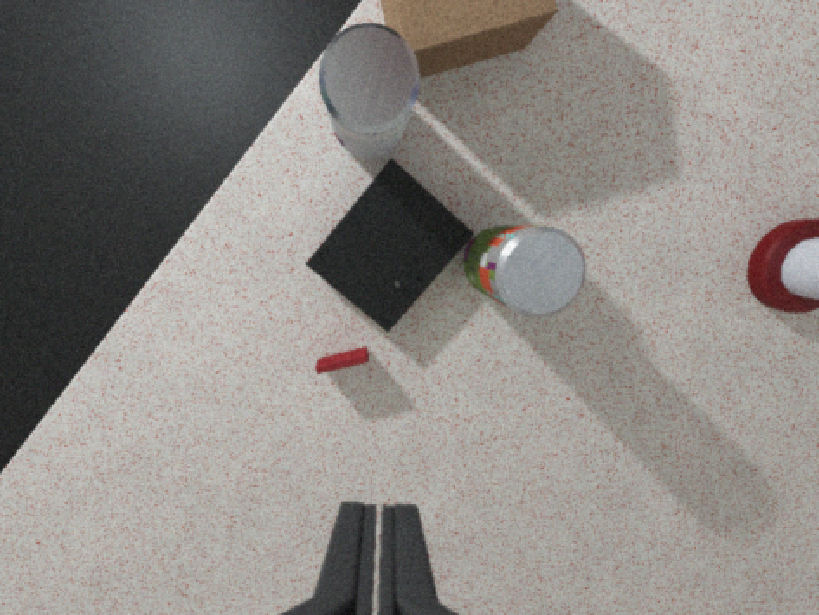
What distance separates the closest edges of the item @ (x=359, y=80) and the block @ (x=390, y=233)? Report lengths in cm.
0.7 cm.

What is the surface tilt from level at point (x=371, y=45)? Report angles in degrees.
0°.

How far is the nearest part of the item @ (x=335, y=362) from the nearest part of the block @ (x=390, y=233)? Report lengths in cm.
2.8 cm.

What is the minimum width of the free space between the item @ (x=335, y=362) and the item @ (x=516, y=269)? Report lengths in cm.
11.9 cm.

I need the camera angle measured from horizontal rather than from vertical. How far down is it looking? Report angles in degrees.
79°.

